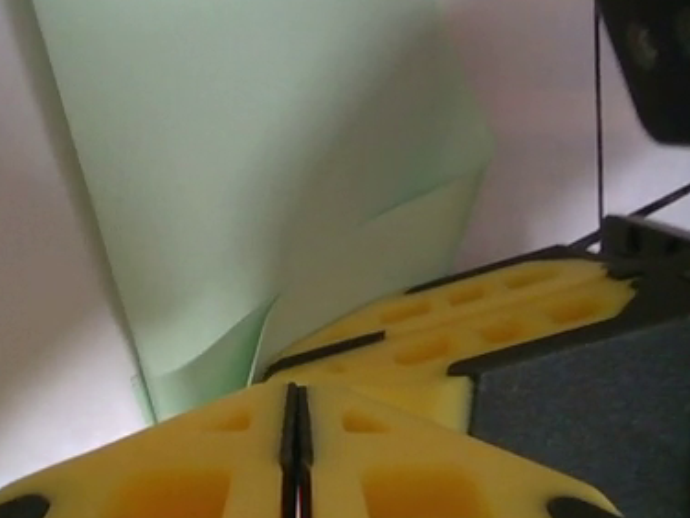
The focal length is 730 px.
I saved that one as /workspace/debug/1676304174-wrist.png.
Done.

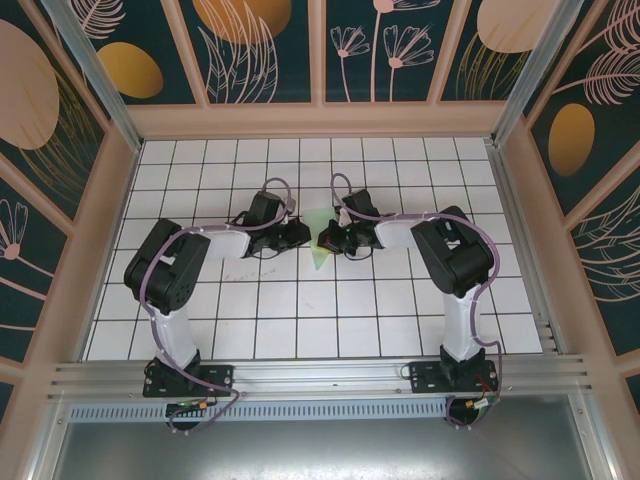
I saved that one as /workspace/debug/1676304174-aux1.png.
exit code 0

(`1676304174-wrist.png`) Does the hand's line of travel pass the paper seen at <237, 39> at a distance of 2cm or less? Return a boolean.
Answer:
False
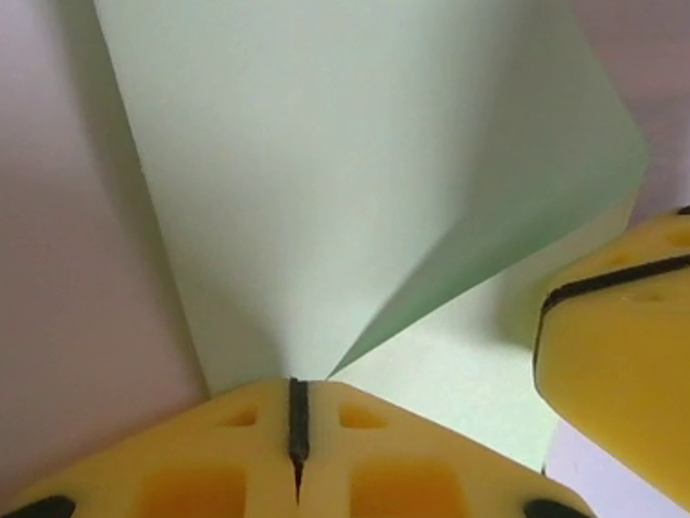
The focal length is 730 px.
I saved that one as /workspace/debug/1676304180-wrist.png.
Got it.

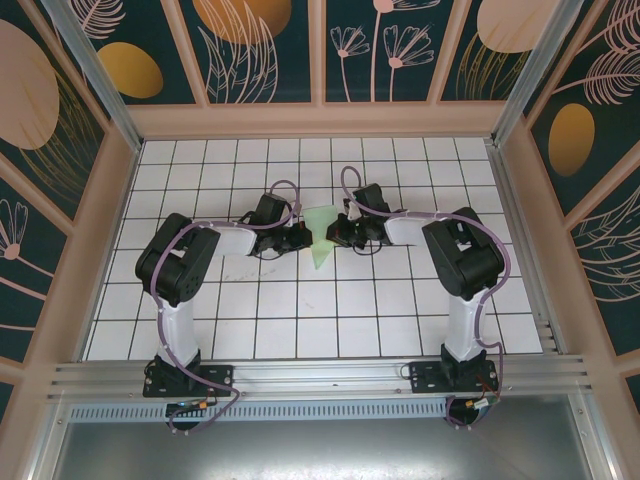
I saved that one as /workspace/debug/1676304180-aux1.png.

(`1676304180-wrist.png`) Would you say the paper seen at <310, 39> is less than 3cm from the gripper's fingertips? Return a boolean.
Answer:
False
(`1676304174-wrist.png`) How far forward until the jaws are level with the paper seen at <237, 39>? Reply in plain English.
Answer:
That'd be 4.9cm.
